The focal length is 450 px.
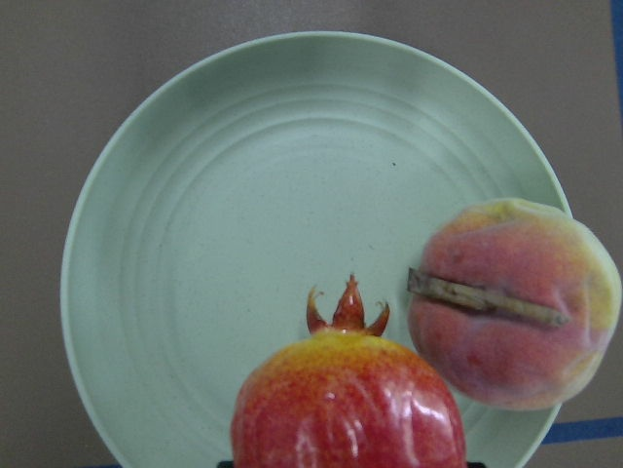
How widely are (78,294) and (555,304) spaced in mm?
186

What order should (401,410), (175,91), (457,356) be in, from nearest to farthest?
1. (401,410)
2. (457,356)
3. (175,91)

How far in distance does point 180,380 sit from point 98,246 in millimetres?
71

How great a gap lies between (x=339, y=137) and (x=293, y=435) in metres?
0.141

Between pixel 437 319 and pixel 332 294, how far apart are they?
60 mm

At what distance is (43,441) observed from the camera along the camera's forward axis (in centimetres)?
21.3

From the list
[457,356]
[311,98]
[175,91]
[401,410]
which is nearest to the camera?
[401,410]

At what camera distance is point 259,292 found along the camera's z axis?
216 millimetres

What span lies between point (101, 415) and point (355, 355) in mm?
117

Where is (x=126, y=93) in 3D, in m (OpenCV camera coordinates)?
(-0.092, -0.069, 0.222)

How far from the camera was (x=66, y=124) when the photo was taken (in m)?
0.219

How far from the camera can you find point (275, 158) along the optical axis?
21.9 centimetres

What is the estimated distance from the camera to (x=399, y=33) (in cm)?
23.2

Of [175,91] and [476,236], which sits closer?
[476,236]

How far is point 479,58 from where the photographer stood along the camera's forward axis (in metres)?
0.234

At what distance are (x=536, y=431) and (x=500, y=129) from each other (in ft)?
0.450

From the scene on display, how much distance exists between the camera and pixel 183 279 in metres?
0.212

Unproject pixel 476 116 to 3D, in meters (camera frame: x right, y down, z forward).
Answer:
(0.078, -0.055, 0.213)

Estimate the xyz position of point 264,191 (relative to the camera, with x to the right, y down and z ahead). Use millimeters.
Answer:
(-23, -20, 218)

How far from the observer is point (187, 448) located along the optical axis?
0.199 m

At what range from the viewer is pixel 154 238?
209 millimetres

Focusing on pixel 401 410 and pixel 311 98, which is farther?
pixel 311 98
